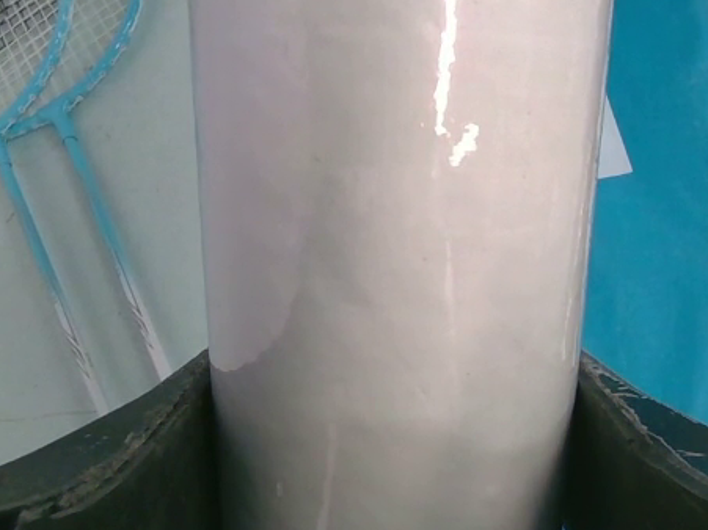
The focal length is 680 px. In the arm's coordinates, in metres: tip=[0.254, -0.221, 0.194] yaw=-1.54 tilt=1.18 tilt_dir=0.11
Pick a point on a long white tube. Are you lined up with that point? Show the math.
Long white tube: at (402, 13)
Going straight down, the gripper lands at: (396, 353)
Offset right in the image ≈ 0.018 m
Offset up in the image ≈ 0.026 m
Image right, in the arm's axes = (cos(yaw), sin(yaw)) = (cos(-1.54), sin(-1.54)) = (0.031, -1.000)
Image up, in the arm's axes = (-sin(yaw), cos(yaw)) = (1.000, 0.031)
Move = offset right × image right + offset up × image up = 0.018 × (0.031, -1.000) + 0.026 × (1.000, 0.031) = (0.027, -0.017) m
New position = tip + move = (0.254, -0.221) + (0.027, -0.017) = (0.281, -0.238) m
Distance to move = √(0.027² + (-0.017)²) = 0.032 m
Lined up (within 0.02 m)? 0.032 ≥ 0.02, so no
